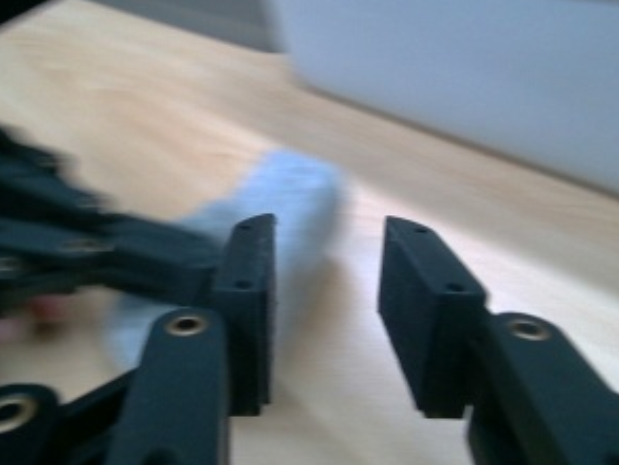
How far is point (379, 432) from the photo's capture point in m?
0.138

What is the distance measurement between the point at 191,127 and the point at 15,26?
0.261 meters

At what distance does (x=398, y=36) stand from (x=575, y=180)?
3.60 inches

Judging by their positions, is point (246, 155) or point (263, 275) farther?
point (246, 155)

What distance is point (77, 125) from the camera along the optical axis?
274mm

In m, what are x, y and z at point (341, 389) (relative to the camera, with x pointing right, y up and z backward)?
(0.010, -0.051, -0.148)

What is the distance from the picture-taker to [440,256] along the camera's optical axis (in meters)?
0.086

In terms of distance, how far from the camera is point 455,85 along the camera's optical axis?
189 mm

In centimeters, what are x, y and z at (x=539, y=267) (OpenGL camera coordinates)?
(8.2, -1.3, -16.6)

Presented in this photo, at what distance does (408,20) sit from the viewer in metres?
0.182

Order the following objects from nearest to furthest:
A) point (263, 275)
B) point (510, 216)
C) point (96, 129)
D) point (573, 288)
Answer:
point (263, 275)
point (573, 288)
point (510, 216)
point (96, 129)

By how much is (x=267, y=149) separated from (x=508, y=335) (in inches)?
7.09

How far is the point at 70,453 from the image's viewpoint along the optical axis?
0.058 m

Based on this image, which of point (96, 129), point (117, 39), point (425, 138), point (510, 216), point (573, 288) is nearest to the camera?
point (573, 288)

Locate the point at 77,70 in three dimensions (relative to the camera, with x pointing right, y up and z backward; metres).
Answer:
(-0.165, 0.115, -0.319)

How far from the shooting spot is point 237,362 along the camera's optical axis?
76 mm

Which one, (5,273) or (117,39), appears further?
(117,39)

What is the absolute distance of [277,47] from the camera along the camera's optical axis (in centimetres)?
29.4

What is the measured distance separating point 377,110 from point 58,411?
205 mm

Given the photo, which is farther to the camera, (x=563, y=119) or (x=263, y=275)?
(x=563, y=119)

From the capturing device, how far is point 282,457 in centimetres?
13.7

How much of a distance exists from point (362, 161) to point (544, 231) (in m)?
0.082

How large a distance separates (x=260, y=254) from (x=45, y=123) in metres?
0.262
